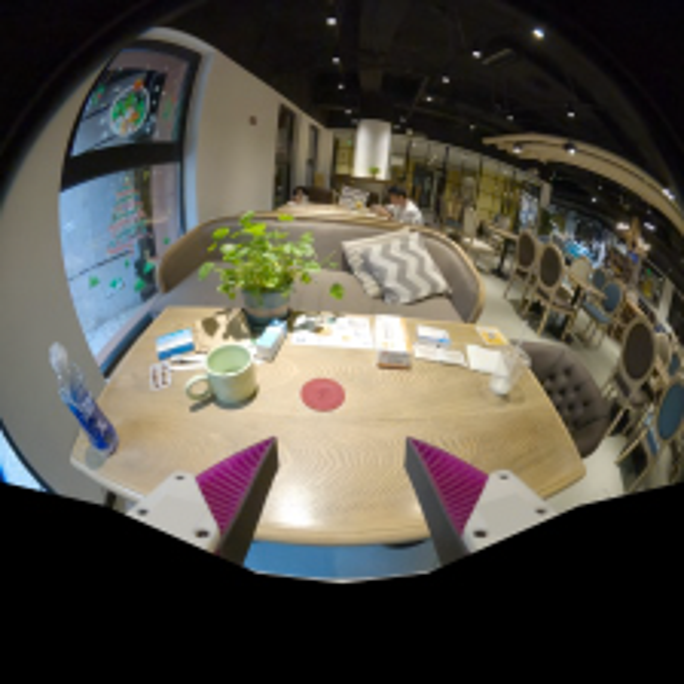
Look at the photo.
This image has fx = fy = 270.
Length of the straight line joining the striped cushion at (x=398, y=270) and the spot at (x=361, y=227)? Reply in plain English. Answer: 409mm or so.
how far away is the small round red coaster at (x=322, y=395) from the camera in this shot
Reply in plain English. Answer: Somewhere near 534mm.
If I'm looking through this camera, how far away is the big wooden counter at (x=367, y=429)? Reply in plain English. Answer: Approximately 475mm.
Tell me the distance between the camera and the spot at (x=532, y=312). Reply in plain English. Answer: The depth is 2782mm.
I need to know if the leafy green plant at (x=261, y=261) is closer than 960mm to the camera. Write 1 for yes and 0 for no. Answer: 1
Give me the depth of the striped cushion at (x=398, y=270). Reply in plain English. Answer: Somewhere near 1390mm.
